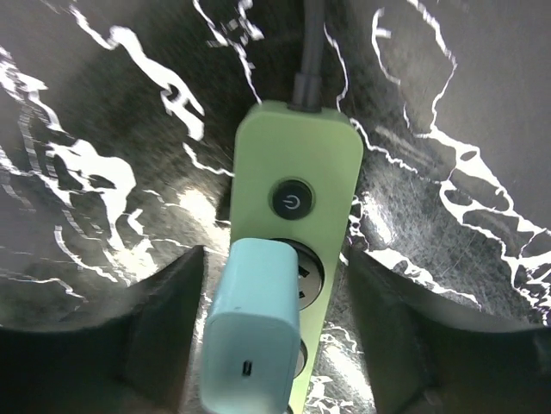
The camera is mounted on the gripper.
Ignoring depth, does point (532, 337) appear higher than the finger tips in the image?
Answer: no
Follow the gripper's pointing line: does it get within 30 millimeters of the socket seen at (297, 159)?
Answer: no
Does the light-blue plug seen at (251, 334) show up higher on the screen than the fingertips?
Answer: no
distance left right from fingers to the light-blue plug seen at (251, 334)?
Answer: left by 6 millimeters
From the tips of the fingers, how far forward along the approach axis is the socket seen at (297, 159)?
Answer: 10 millimeters
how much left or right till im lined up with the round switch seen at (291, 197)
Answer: right by 6 millimeters
